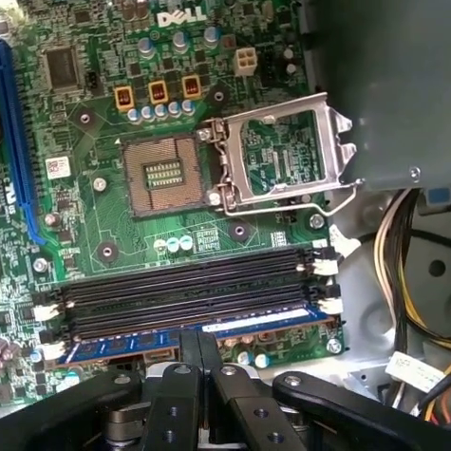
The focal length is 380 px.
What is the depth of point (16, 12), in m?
0.204
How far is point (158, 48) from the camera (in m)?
0.205
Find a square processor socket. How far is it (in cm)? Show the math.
Pixel: (162, 166)
Edge pixels: (157, 138), (169, 212)
Size in the image = sqrt((169 - 157)^2 + (212 - 138)^2) = 75 px
Actual size: about 4.1 cm
Distance = focal length * actual size / size in the image = 380 * 4.1 / 75 = 20.8 cm
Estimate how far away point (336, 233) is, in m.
0.218
